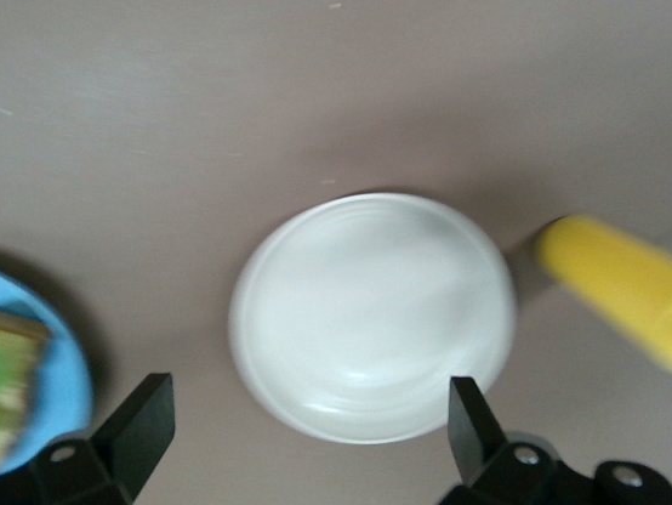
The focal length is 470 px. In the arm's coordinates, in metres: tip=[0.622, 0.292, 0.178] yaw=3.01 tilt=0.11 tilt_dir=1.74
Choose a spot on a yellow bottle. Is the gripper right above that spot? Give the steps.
Yellow bottle: at (668, 304)
Where the gripper would land: (321, 247)
Gap right in the image ≈ 0.176 m
Gap up in the image ≈ -0.002 m
Image right, in the arm's axes = (cos(yaw), sin(yaw)) = (cos(3.01), sin(3.01)) = (-0.991, 0.131)
Image up, in the arm's axes = (-sin(yaw), cos(yaw)) = (-0.131, -0.991)
Move = gap right × image right + gap up × image up = 0.176 × (-0.991, 0.131) + (-0.002) × (-0.131, -0.991) = (-0.174, 0.025) m
Target = tip + move = (0.622, 0.292) + (-0.174, 0.025) = (0.448, 0.317) m
Length of the move = √((-0.174)² + 0.025²) = 0.176 m
Lined up (within 0.02 m)? 0.176 ≥ 0.02, so no
